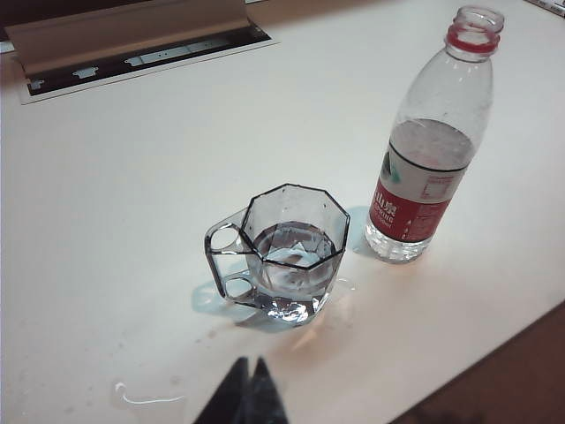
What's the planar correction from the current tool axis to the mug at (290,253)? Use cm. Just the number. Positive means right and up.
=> 0.8, -12.9
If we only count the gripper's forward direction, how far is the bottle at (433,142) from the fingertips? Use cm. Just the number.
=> 22.2
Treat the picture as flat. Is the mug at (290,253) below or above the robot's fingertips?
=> above
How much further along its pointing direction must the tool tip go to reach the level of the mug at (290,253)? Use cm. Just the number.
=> 23.6
